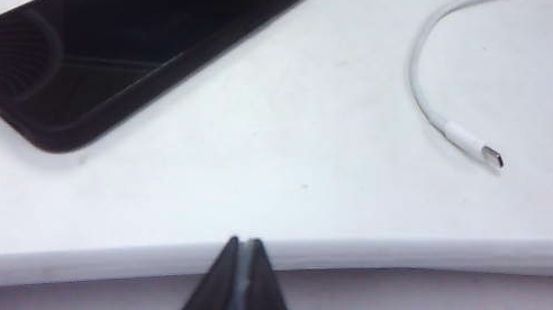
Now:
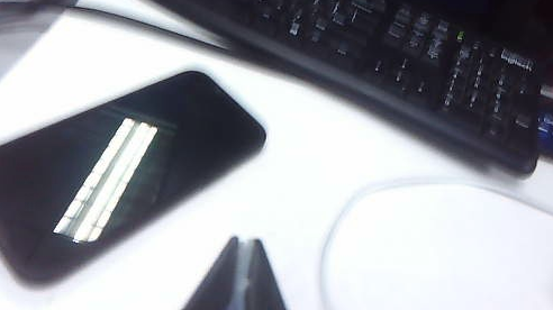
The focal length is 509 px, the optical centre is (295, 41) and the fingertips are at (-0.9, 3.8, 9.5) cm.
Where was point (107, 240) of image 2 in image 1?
[144, 92]
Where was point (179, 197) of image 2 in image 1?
[221, 44]
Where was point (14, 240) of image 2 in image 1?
[26, 105]
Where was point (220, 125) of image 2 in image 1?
out of view
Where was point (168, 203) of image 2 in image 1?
[210, 51]
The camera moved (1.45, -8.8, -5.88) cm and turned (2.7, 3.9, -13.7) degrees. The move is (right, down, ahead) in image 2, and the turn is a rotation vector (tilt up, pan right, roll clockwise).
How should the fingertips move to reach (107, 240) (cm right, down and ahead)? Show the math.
Match in image 1: (144, 92)
Lens distortion: small
Corrected for the turn = (144, 92) rotated by (-2.7, -3.9, 13.7) degrees = (94, 75)
Parallax in y = 75 - 240 = -165 px
Pixels from centre = 75 - 41 = 34 px
Depth = (focal length * move down - pixels from centre * move ahead) / parallax = (509 * (-8.8) - 34 * (-5.88)) / (-165) = (-4479.2 - (-199.92)) / (-165) = -4279.28 / (-165) = 25.9 cm
Right of the camera = (x - centre x) * depth / focal length = (107 - 295) * 25.9 / 509 = -9.6 cm
Down from the camera = (y - centre y) * depth / focal length = (240 - 41) * 25.9 / 509 = 10.1 cm
Offset = (right, down, depth) - fingertips = (-9.6, 10.1, 25.9) - (-0.9, 3.8, 9.5) = (-8.7, 6.3, 16.4) cm
Would closing now pinch that exact spot? no
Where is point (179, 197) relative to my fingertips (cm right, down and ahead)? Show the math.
Match in image 1: (221, 44)
Lens distortion: small
Corrected for the turn = (221, 44) rotated by (-2.7, -3.9, 13.7) degrees = (184, 46)
Parallax in y = 46 - 197 = -151 px
Pixels from centre = 46 - 41 = 5 px
Depth = (focal length * move down - pixels from centre * move ahead) / parallax = (509 * (-8.8) - 5 * (-5.88)) / (-151) = (-4479.2 - (-29.4)) / (-151) = -4449.8 / (-151) = 29.5 cm
Right of the camera = (x - centre x) * depth / focal length = (179 - 295) * 29.5 / 509 = -6.7 cm
Down from the camera = (y - centre y) * depth / focal length = (197 - 41) * 29.5 / 509 = 9.0 cm
Offset = (right, down, depth) - fingertips = (-6.7, 9.0, 29.5) - (-0.9, 3.8, 9.5) = (-5.8, 5.2, 20.0) cm
Would closing now pinch that exact spot? no
